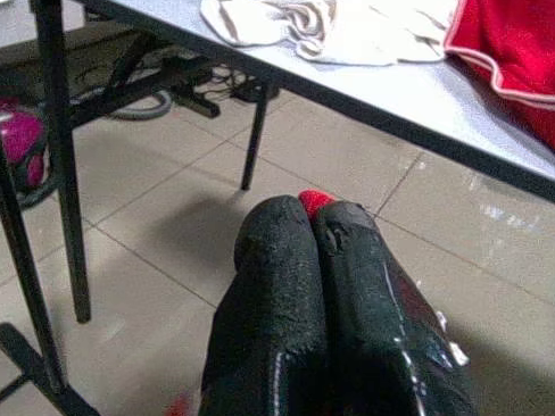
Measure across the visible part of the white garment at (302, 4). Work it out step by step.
Real size ≈ 23.9 cm
Opposite edges: (200, 7), (456, 1)
Size in the image = √((456 - 200)² + (7 - 1)²) = 256 px
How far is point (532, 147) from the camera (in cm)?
31.6
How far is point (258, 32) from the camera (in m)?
0.374
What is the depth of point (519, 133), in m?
0.327
